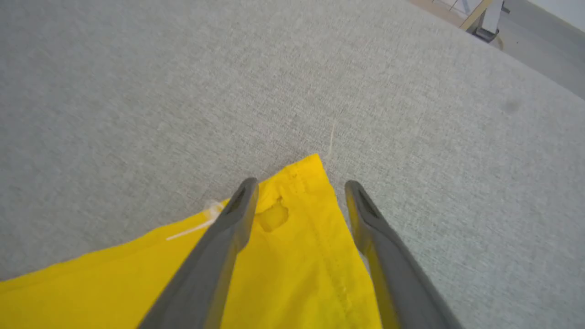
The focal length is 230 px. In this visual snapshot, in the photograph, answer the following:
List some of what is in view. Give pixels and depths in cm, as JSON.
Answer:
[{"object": "garment", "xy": [297, 256], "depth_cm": 11.2}]

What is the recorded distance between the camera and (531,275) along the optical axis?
0.394ft

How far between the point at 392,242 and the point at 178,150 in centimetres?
11.4

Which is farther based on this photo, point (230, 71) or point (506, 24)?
point (506, 24)

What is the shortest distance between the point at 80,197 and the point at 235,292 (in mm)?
96

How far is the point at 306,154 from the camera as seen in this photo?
12.9 centimetres

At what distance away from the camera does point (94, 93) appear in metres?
0.131

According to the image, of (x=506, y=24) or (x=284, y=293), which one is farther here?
(x=506, y=24)

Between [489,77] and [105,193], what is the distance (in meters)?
0.261

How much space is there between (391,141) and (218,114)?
10.4 cm

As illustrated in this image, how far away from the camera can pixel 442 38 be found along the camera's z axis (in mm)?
170

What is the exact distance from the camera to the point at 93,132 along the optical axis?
0.125 meters

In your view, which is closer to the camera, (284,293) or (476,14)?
(284,293)

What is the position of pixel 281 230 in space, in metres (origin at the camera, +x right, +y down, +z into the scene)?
(-0.006, 0.034, 0.115)

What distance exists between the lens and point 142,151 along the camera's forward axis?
12.4cm

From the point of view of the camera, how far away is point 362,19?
6.56 inches

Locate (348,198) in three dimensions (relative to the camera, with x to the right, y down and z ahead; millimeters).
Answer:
(25, 16, 103)

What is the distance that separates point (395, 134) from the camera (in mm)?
138
